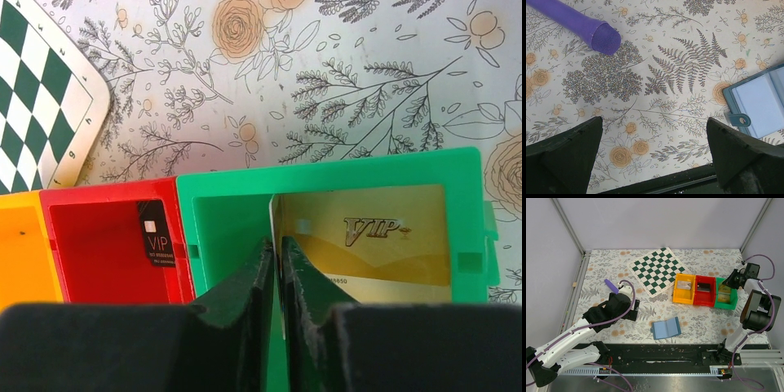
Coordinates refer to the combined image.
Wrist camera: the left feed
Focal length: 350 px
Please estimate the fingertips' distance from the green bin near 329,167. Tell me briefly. It measures 1.7 in.
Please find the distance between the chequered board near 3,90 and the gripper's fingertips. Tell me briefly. About 14.9 in straight-line.
